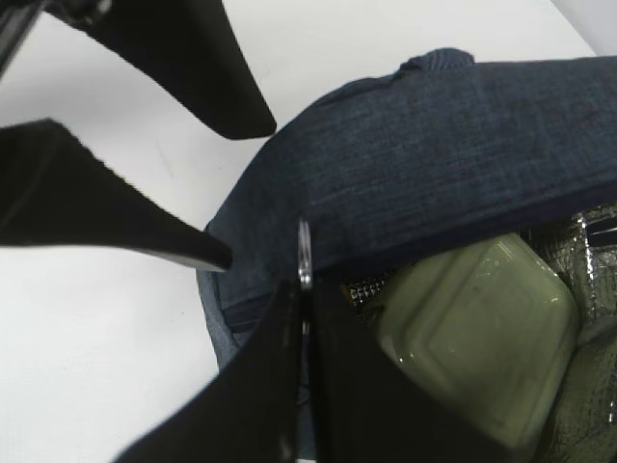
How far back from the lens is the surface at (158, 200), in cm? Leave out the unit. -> 32.7
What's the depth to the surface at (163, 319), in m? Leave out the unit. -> 0.296
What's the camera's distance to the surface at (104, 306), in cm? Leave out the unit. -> 29.2
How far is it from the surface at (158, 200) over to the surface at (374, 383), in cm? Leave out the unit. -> 27.9
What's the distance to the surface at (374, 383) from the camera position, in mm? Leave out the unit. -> 75
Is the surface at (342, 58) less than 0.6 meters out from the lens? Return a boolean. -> True
